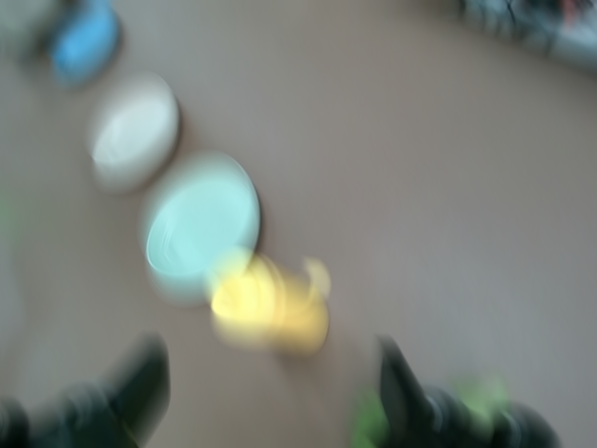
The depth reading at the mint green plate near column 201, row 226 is 553 millimeters.
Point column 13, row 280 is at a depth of 684 millimeters.
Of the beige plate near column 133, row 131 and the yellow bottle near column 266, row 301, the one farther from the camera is the beige plate.
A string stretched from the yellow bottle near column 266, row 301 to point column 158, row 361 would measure 167 millimeters.
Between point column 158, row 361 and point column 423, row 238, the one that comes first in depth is point column 158, row 361.
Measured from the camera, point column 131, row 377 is 122 millimeters away.
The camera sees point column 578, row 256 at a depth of 365 millimeters.
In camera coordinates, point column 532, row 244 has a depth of 384 millimeters.
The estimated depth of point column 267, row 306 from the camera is 303 millimeters.
